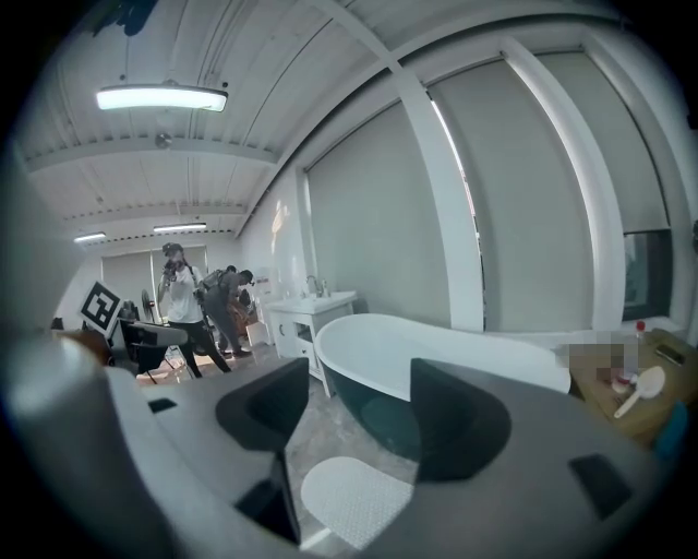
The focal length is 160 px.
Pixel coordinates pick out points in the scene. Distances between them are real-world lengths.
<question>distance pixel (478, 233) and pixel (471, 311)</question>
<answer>0.524 meters</answer>
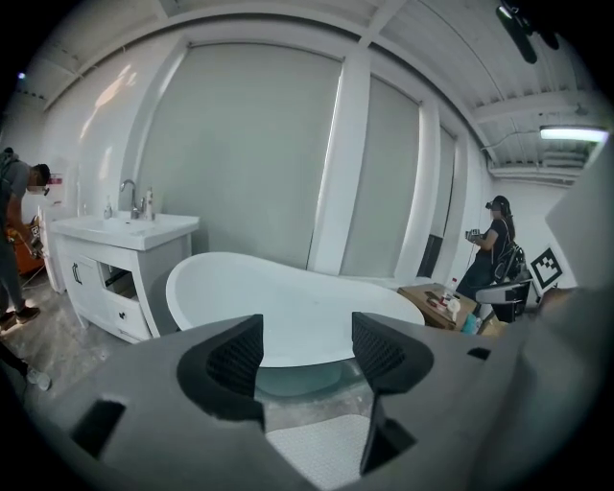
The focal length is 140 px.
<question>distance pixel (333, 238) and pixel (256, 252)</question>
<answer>0.582 meters</answer>
